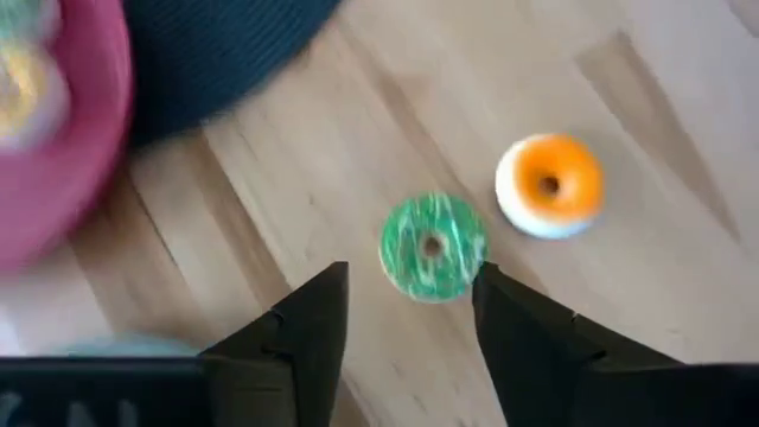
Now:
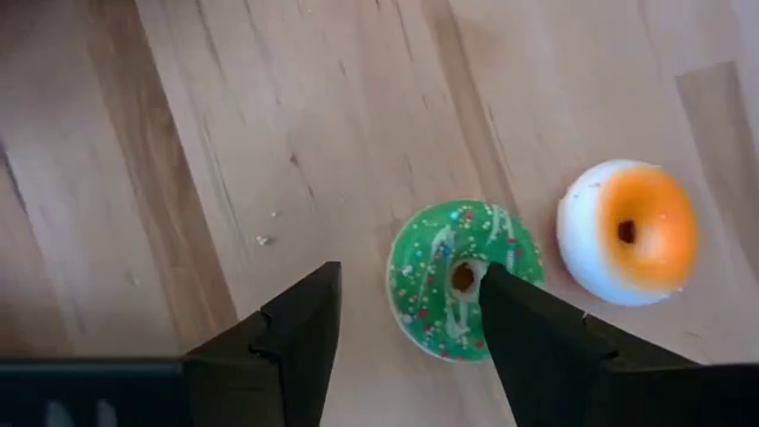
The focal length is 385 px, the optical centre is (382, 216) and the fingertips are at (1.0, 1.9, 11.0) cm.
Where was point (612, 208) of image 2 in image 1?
[523, 173]
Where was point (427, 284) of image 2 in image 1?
[401, 256]
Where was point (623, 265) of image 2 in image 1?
[545, 209]
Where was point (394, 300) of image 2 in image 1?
[387, 271]
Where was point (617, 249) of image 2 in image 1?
[539, 199]
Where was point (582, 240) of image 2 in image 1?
[511, 199]
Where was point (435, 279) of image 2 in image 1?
[406, 252]
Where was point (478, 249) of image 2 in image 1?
[431, 226]
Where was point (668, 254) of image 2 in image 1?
[578, 193]
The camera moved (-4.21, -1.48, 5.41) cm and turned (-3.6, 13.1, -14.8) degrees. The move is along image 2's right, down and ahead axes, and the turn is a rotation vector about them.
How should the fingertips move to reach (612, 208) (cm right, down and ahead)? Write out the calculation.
Match in image 1: (523, 173)
Lens distortion: small
With the camera's turn undone = (523, 173) rotated by (3.6, -13.1, 14.8) degrees = (440, 176)
Shift in x = 440 - 612 = -172 px
Pixels from centre = 440 - 382 = 58 px
Depth = (focal length * move right - pixels from centre * move ahead) / shift = (385 * (-4.21) - 58 * 5.41) / (-172) = (-1620.85 - 313.78) / (-172) = -1934.63 / (-172) = 11.2 cm
Right of the camera = (x - centre x) * depth / focal length = (612 - 382) * 11.2 / 385 = 6.7 cm
Down from the camera = (y - centre y) * depth / focal length = (208 - 216) * 11.2 / 385 = -0.2 cm
Offset = (right, down, depth) - fingertips = (6.7, -0.2, 11.2) - (1.0, 1.9, 11.0) = (5.7, -2.1, 0.2) cm
Between the fingers? no
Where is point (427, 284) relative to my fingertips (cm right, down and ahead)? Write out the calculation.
Match in image 1: (401, 256)
Lens distortion: small
With the camera's turn undone = (401, 256) rotated by (3.6, -13.1, 14.8) degrees = (305, 224)
Shift in x = 305 - 427 = -122 px
Pixels from centre = 305 - 382 = -77 px
Depth = (focal length * move right - pixels from centre * move ahead) / shift = (385 * (-4.21) - (-77) * 5.41) / (-122) = (-1620.85 - (-416.57)) / (-122) = -1204.28 / (-122) = 9.9 cm
Right of the camera = (x - centre x) * depth / focal length = (427 - 382) * 9.9 / 385 = 1.2 cm
Down from the camera = (y - centre y) * depth / focal length = (284 - 216) * 9.9 / 385 = 1.7 cm
Offset = (right, down, depth) - fingertips = (1.2, 1.7, 9.9) - (1.0, 1.9, 11.0) = (0.2, -0.2, -1.1) cm
Between the fingers? yes
